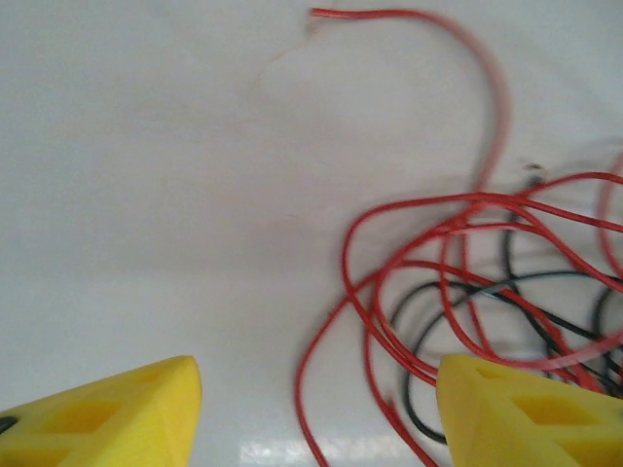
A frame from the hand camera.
How far is it from point (x=303, y=290) over to point (x=604, y=224)? Answer in centimeters. Digits only.
14.7
how far away is point (x=303, y=290) from the camera in this shot
Answer in centimeters. Digits only.
17.3
How far is point (x=558, y=127) from me, looking through this camera? Answer in centimeters. Digits only.
18.4
Range to point (x=52, y=231)? Answer in centimeters. Digits only.
16.5
For this image, determine the depth of point (x=604, y=224). Answer in centimeters. Digits only.
18.1
